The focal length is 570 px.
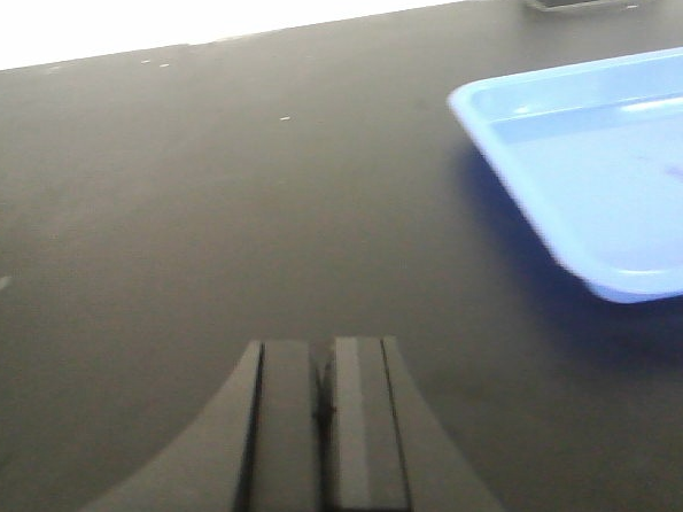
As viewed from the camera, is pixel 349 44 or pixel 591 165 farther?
pixel 349 44

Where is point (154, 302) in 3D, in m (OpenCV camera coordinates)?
(-0.111, 0.028, 0.336)

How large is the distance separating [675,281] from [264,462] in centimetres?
24.6

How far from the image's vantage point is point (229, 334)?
30.8 centimetres

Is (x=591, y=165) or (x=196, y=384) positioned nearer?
(x=196, y=384)

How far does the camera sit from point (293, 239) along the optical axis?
0.371 metres

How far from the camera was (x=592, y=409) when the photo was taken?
0.815ft

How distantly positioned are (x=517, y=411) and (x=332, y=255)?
0.479 ft

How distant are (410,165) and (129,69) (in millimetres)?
439

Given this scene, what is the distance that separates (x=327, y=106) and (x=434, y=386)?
13.45 inches

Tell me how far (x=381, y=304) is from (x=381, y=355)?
0.688ft

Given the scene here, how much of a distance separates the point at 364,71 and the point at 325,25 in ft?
0.601

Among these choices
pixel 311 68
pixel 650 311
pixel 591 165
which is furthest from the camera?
pixel 311 68

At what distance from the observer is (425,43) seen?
64.1 cm

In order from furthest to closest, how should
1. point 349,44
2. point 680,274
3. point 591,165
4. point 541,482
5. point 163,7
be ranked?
1. point 163,7
2. point 349,44
3. point 591,165
4. point 680,274
5. point 541,482

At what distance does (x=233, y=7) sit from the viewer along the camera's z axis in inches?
28.80

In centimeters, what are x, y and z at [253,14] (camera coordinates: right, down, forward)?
(-11.7, -32.0, 73.9)

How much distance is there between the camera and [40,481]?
0.819 ft

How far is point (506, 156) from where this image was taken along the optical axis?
0.362 metres

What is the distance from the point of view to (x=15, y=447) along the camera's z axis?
0.265 m

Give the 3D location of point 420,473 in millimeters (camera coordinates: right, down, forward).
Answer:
(10, 28, 76)

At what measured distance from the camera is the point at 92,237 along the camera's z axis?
0.401 m

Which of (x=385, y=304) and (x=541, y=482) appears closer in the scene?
(x=541, y=482)
